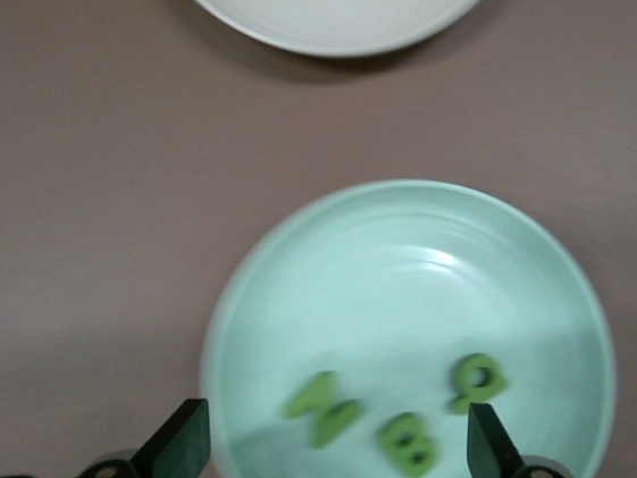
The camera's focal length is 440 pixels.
What's the vertical misalignment between the gripper heading and the plate at [394, 281], seen in the wrist cam? Measure in cm. A rough figure will do.

up: 4

Along the approach direction, how far is the plate at [394, 281] past the fingertips? Measure in cm. A rough figure will do.

7

Left of the end effector or right of it, where's the plate at [394, 281]?

right

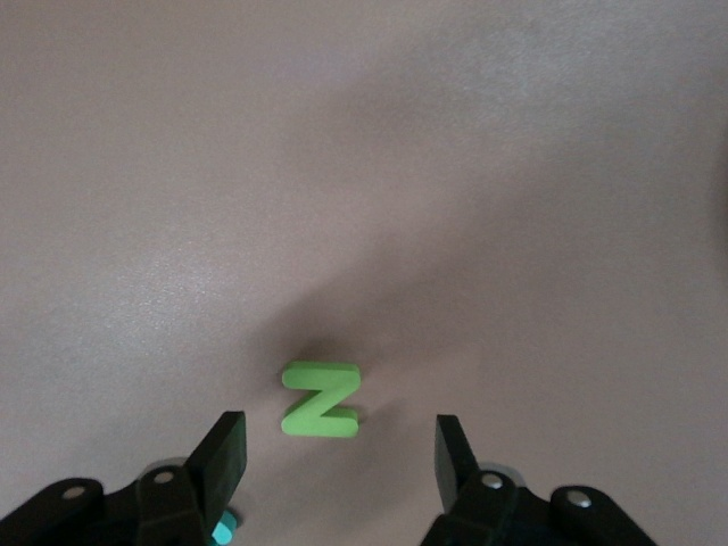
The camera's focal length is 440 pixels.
Along the approach direction, how far is the green foam letter at [314, 415] past the fingertips? Measure in cm. A rough figure will do.

2

Left of the end effector or right of it, where's the green foam letter at [314, 415]?

left

